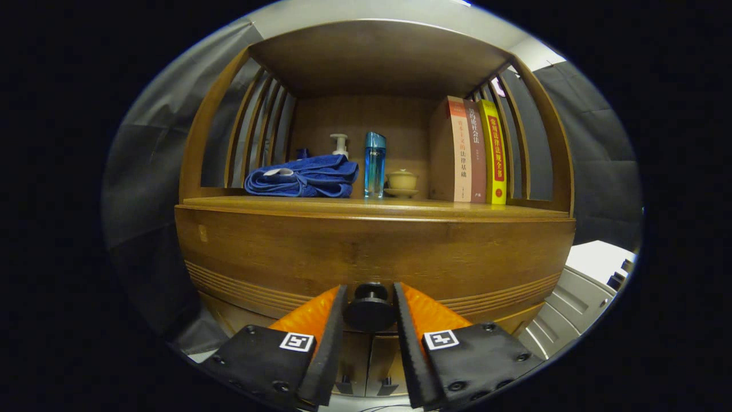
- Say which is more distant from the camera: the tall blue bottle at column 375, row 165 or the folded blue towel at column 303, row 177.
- The tall blue bottle
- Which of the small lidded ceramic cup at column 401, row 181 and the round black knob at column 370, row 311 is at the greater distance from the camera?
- The small lidded ceramic cup
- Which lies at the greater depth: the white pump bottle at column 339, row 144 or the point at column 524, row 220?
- The white pump bottle at column 339, row 144
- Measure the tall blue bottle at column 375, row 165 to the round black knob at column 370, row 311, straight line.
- 40.9cm
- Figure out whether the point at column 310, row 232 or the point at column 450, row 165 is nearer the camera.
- The point at column 310, row 232
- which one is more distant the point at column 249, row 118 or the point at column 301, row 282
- The point at column 249, row 118
